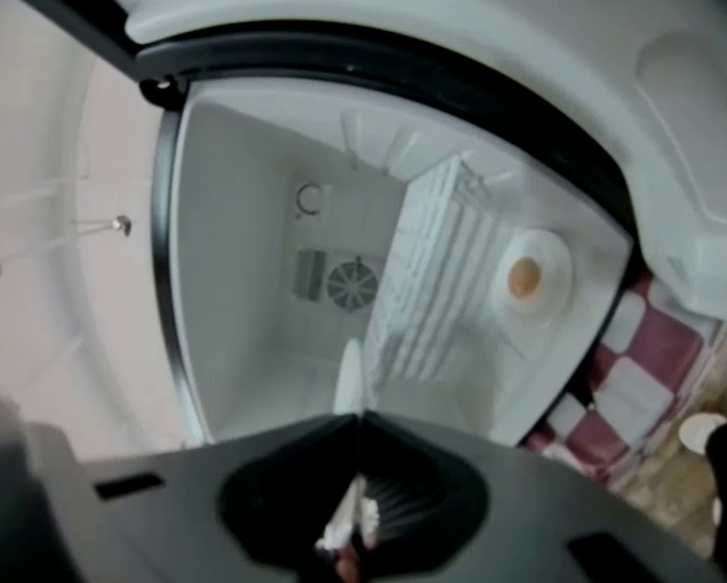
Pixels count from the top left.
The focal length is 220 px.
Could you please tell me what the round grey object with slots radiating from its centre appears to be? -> It appears to be a round vent or fan cover.
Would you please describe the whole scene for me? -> The camera looks into an open, pale compartment that resembles a small refrigerator, with a white ribbed rack inside. A rounded orange-brown item sits on a round white dish to the right of the rack. Dark gripper parts fill the bottom of the view, and a red and white checked surface is visible outside on the right.
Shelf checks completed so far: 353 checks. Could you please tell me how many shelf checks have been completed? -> 353 checks
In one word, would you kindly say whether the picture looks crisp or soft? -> Soft
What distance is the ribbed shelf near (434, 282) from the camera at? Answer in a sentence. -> The z-distance from the camera to the ribbed shelf near (434, 282) is 366 mm.
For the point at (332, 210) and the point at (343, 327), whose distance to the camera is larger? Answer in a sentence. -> Looking at the point at (332, 210) and the point at (343, 327), the one further back is the point at (343, 327).
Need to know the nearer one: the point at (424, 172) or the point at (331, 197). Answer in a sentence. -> Between the point at (331, 197) and the point at (424, 172), the nearer to the camera turns out to be the point at (424, 172).
